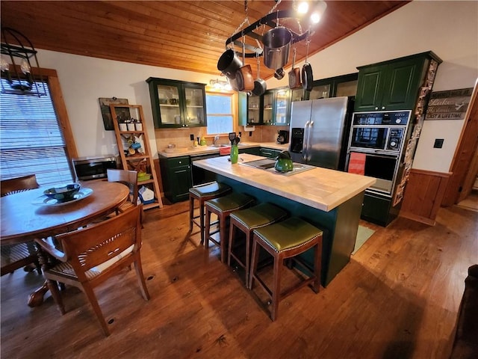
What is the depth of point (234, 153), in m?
2.256
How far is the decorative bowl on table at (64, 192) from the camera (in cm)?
159.8
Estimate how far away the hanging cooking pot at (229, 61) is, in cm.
161.6
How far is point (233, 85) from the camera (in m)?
1.738
